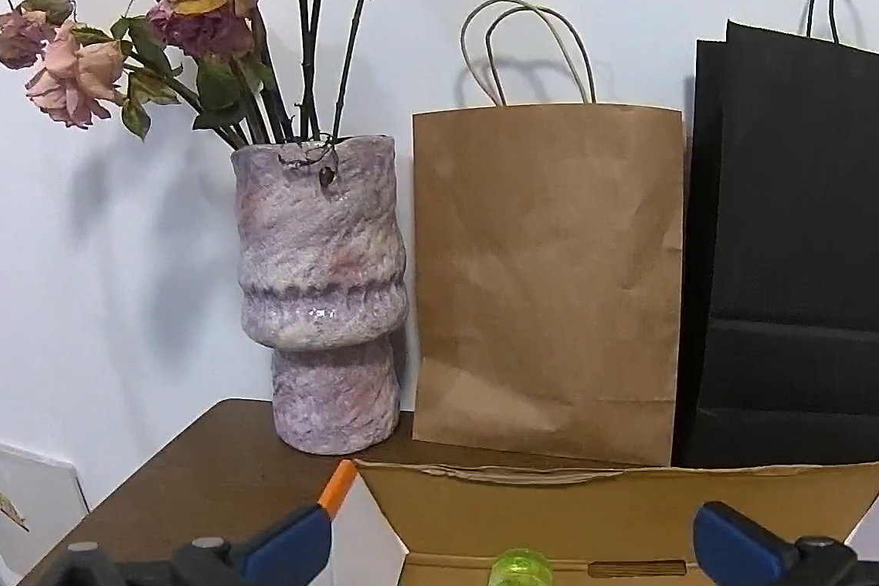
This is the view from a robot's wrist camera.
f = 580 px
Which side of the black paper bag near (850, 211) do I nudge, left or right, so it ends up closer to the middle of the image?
right
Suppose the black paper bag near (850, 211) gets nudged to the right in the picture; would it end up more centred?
no
